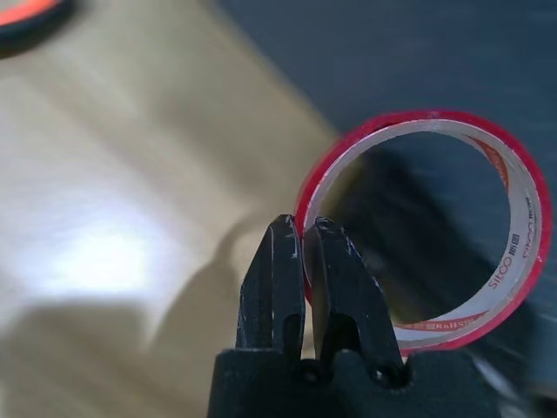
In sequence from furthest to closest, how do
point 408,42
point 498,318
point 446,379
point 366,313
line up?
point 408,42 > point 498,318 > point 366,313 > point 446,379

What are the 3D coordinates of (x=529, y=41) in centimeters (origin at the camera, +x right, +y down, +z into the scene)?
(11.8, -7.6, 15.7)

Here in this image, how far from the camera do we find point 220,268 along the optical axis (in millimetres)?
195

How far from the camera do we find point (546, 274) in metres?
0.250

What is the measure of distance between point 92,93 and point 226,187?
90 millimetres

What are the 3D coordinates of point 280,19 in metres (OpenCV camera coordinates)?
(0.005, -0.117, 0.213)

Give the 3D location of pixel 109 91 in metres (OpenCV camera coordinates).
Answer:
(-0.092, -0.065, 0.194)

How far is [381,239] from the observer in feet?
0.710

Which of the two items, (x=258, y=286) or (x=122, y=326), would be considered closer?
(x=258, y=286)

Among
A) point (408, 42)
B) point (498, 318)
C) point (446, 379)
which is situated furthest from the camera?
point (408, 42)

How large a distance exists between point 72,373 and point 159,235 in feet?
0.238

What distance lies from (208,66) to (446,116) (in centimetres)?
16.4

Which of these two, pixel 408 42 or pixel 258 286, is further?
pixel 408 42

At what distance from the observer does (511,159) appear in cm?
12.6

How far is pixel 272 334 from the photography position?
0.256ft

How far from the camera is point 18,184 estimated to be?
16.1 cm

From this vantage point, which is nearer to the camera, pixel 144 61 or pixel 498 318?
pixel 498 318

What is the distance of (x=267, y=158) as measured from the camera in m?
0.232

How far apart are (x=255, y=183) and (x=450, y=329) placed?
134 millimetres

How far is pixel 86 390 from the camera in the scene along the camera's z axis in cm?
15.1

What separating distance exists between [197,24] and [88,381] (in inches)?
8.72

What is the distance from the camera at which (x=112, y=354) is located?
0.159 meters

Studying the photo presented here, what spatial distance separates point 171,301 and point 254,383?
0.129m
